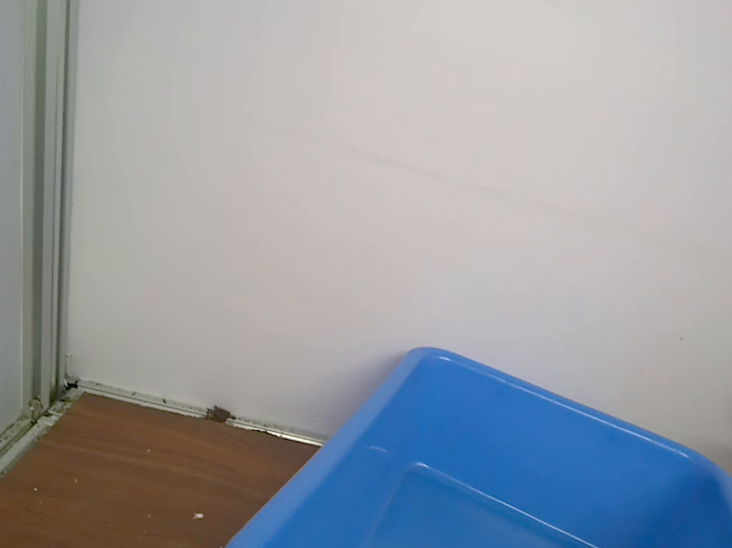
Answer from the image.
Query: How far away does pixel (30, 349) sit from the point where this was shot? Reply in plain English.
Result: Estimated at 51.3 cm.
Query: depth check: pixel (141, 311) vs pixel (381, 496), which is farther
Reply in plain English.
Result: My answer is pixel (141, 311).
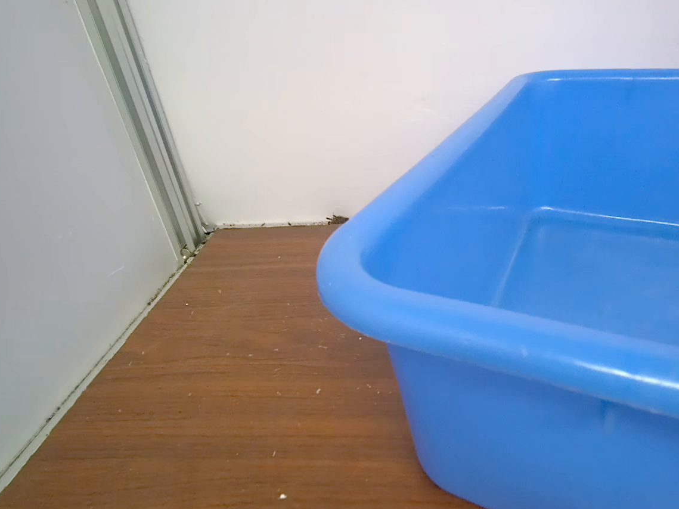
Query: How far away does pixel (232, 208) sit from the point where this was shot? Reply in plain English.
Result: Estimated at 53.9 cm.
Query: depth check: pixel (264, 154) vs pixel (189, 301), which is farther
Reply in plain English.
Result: My answer is pixel (264, 154).
